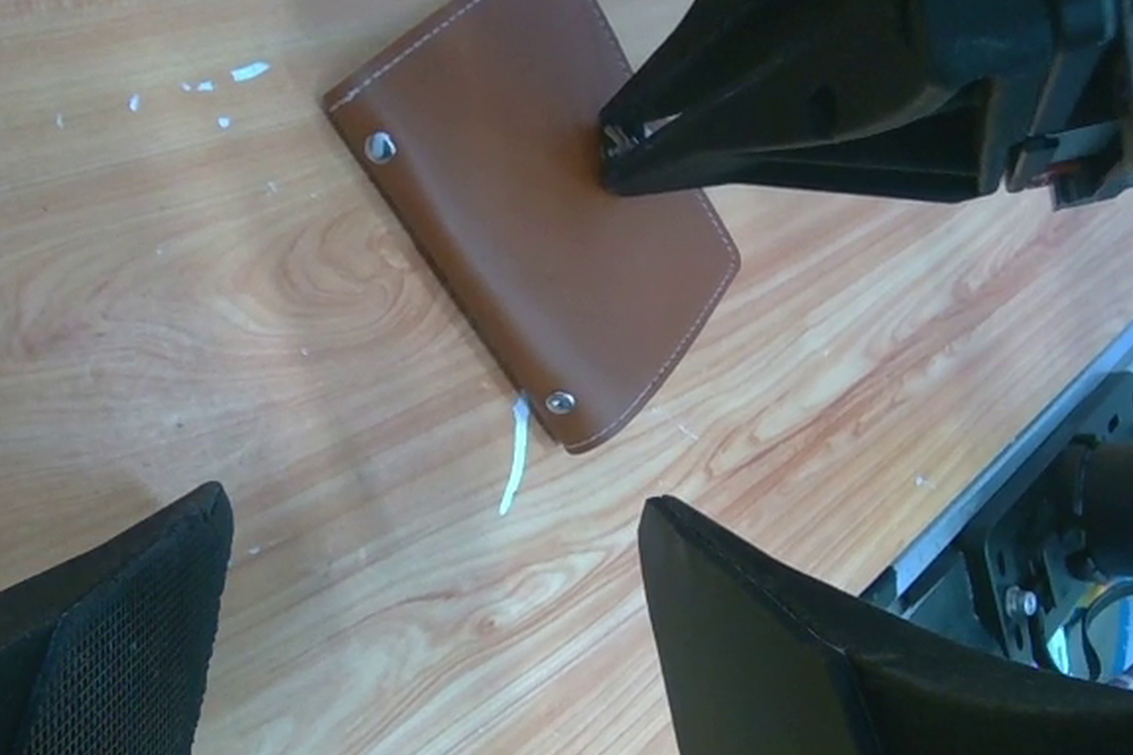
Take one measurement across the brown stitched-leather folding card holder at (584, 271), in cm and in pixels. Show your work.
Real span ≈ 10.4 cm
Edge pixels: (434, 14), (675, 361)
Span in the image = sqrt((675 - 434)^2 + (361 - 14)^2) = 422 px
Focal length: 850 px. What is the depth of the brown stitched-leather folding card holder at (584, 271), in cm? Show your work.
Distance from the camera = focal length * real span / span in the image = 850 * 10.4 / 422 = 20.9 cm
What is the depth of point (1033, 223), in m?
0.402
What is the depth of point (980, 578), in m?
0.347
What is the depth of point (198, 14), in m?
0.172
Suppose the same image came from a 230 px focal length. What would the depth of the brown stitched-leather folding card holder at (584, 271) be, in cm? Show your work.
Distance from the camera = focal length * real span / span in the image = 230 * 10.4 / 422 = 5.7 cm
